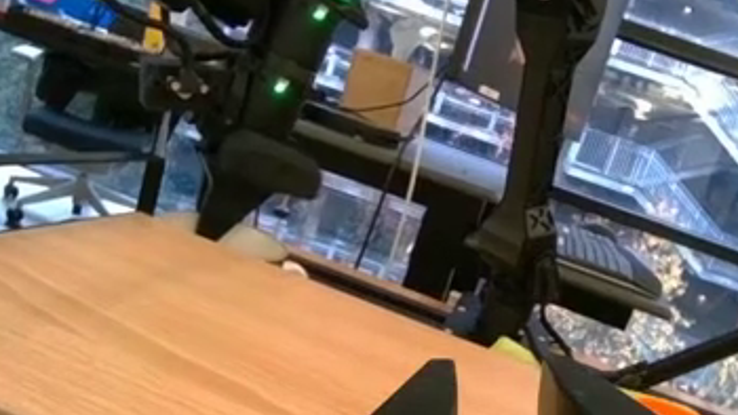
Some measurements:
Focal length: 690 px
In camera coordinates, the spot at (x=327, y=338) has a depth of 1.0 ft.
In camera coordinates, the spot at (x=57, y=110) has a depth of 10.7 ft.
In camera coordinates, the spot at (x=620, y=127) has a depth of 10.7 ft.
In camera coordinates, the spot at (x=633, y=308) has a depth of 3.5 ft.
